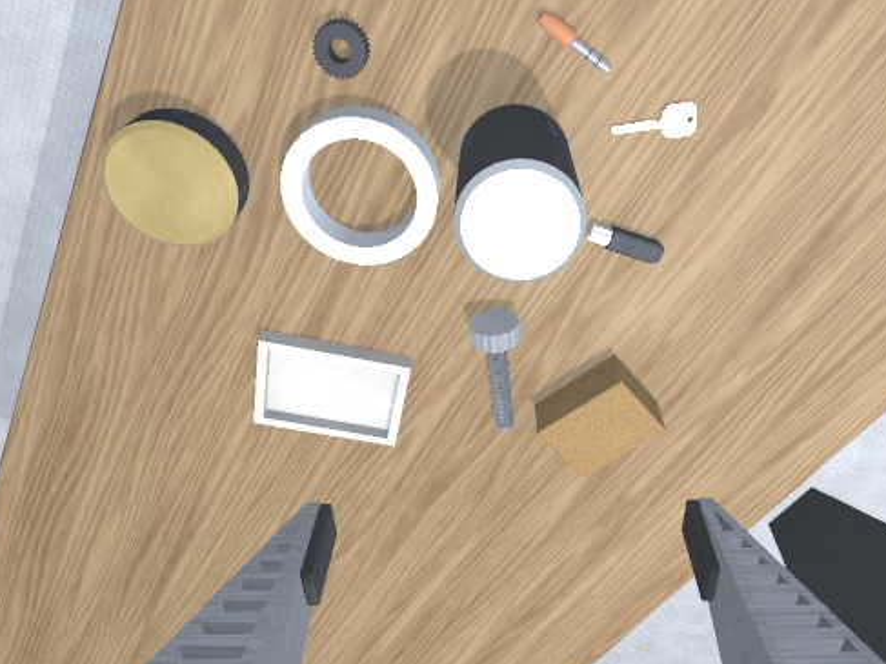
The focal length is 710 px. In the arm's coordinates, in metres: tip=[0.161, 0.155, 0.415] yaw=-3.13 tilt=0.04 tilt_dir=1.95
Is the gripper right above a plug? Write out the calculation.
Plug: pixel (570, 40)
Spot straight below the gripper: (495, 68)
Offset right in the image ≈ 0.045 m
Offset up in the image ≈ 0.018 m
Image right, in the arm's axes = (cos(yaw), sin(yaw)) = (cos(-3.13), sin(-3.13)) = (-1.000, -0.012)
Image up, in the arm's axes = (-sin(yaw), cos(yaw)) = (0.012, -1.000)
Move = offset right × image right + offset up × image up = 0.045 × (-1.000, -0.012) + 0.018 × (0.012, -1.000) = (-0.045, -0.019) m
New position = tip + move = (0.161, 0.155) + (-0.045, -0.019) = (0.116, 0.136) m
Length of the move = √((-0.045)² + (-0.019)²) = 0.049 m
Lined up (within 0.02 m)? 0.049 ≥ 0.02, so no
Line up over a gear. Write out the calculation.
Gear: pixel (328, 53)
Spot straight below the gripper: (495, 68)
Offset right in the image ≈ -0.101 m
Offset up in the image ≈ 0.013 m
Image right, in the arm's axes = (cos(yaw), sin(yaw)) = (cos(-3.13), sin(-3.13)) = (-1.000, -0.012)
Image up, in the arm's axes = (-sin(yaw), cos(yaw)) = (0.012, -1.000)
Move = offset right × image right + offset up × image up = -0.101 × (-1.000, -0.012) + 0.013 × (0.012, -1.000) = (0.101, -0.012) m
New position = tip + move = (0.161, 0.155) + (0.101, -0.012) = (0.262, 0.143) m
Length of the move = √(0.101² + (-0.012)²) = 0.102 m
Lined up already (within 0.02 m)? 0.102 ≥ 0.02, so no
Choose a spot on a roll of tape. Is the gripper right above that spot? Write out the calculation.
Roll of tape: pixel (332, 230)
Spot straight below the gripper: (495, 68)
Offset right in the image ≈ -0.115 m
Offset up in the image ≈ -0.102 m
Image right, in the arm's axes = (cos(yaw), sin(yaw)) = (cos(-3.13), sin(-3.13)) = (-1.000, -0.012)
Image up, in the arm's axes = (-sin(yaw), cos(yaw)) = (0.012, -1.000)
Move = offset right × image right + offset up × image up = -0.115 × (-1.000, -0.012) + (-0.102) × (0.012, -1.000) = (0.114, 0.103) m
New position = tip + move = (0.161, 0.155) + (0.114, 0.103) = (0.275, 0.258) m
Length of the move = √(0.114² + 0.103²) = 0.154 m
Lined up (within 0.02 m)? 0.154 ≥ 0.02, so no
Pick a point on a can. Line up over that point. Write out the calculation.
Can: pixel (517, 195)
Spot straight below the gripper: (495, 68)
Offset right in the image ≈ 0.011 m
Offset up in the image ≈ -0.039 m
Image right, in the arm's axes = (cos(yaw), sin(yaw)) = (cos(-3.13), sin(-3.13)) = (-1.000, -0.012)
Image up, in the arm's axes = (-sin(yaw), cos(yaw)) = (0.012, -1.000)
Move = offset right × image right + offset up × image up = 0.011 × (-1.000, -0.012) + (-0.039) × (0.012, -1.000) = (-0.011, 0.039) m
New position = tip + move = (0.161, 0.155) + (-0.011, 0.039) = (0.150, 0.194) m
Length of the move = √((-0.011)² + 0.039²) = 0.041 m
Lined up already (within 0.02 m)? 0.041 ≥ 0.02, so no
